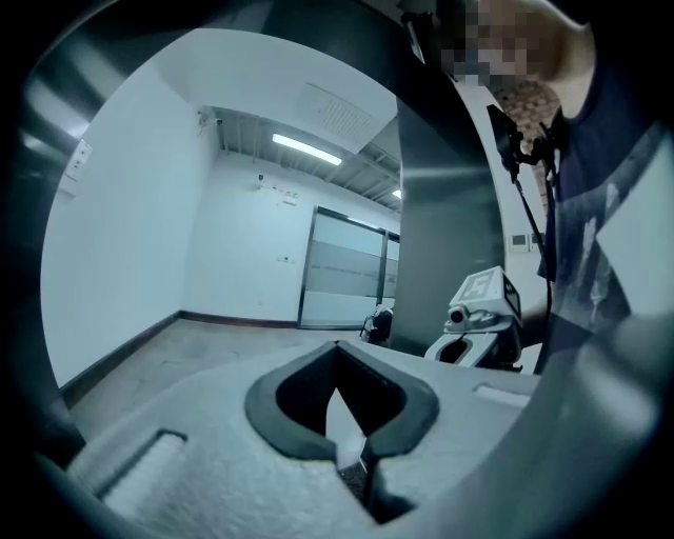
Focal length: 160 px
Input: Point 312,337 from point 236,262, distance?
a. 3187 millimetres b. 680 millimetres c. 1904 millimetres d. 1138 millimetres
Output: c. 1904 millimetres
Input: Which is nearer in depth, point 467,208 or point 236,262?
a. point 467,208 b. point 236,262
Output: a. point 467,208
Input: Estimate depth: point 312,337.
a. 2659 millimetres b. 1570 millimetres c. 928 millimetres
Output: a. 2659 millimetres
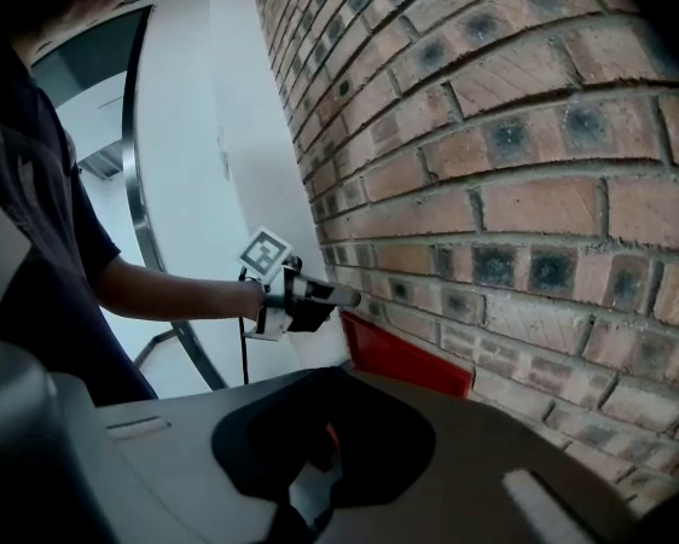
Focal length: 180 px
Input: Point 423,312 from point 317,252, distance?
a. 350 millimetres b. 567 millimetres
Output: a. 350 millimetres
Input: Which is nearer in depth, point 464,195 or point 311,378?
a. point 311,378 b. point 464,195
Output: a. point 311,378
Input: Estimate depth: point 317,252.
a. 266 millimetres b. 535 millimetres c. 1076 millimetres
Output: b. 535 millimetres
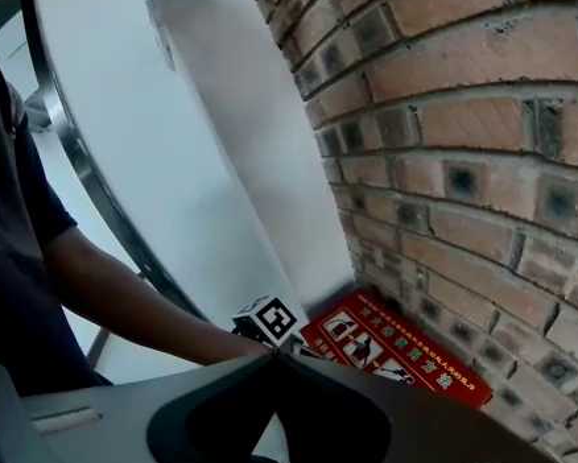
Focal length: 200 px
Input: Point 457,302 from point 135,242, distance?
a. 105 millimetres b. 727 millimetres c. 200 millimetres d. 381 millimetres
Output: b. 727 millimetres
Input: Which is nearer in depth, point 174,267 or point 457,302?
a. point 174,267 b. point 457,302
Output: b. point 457,302
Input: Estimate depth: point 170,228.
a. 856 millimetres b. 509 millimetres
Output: b. 509 millimetres
